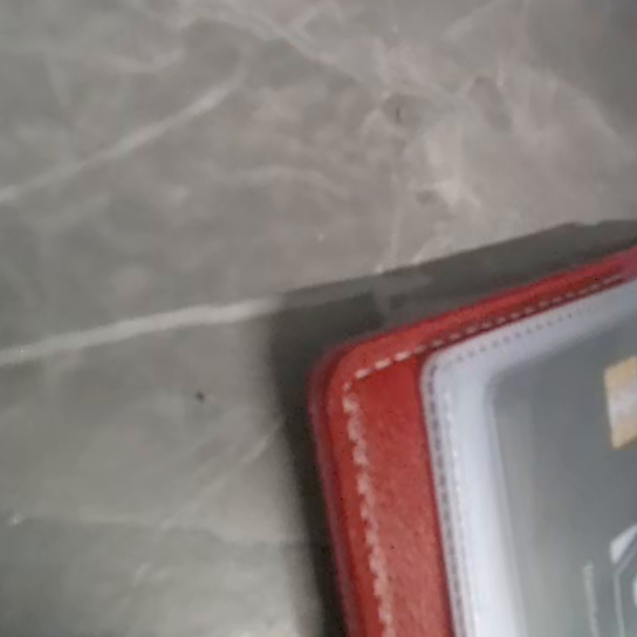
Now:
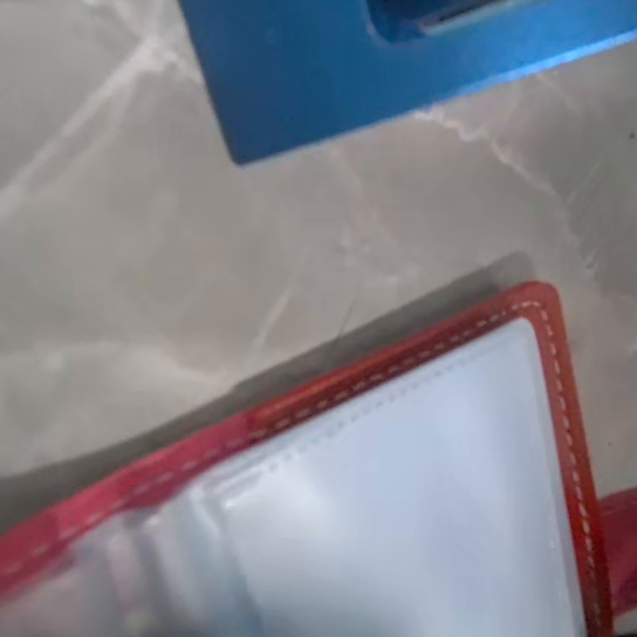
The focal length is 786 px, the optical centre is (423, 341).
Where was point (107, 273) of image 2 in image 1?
[579, 42]
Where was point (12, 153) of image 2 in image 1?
out of view
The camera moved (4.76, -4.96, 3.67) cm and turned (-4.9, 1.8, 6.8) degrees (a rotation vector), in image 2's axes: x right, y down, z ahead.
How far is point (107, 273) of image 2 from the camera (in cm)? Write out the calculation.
In image 1: (579, 42)
Lens distortion: small, but non-square pixels can throw off triangulation
Estimated depth ≈ 8.2 cm
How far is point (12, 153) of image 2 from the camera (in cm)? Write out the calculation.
In image 1: out of view, so can't triangulate
Estimated depth ≈ 7.5 cm
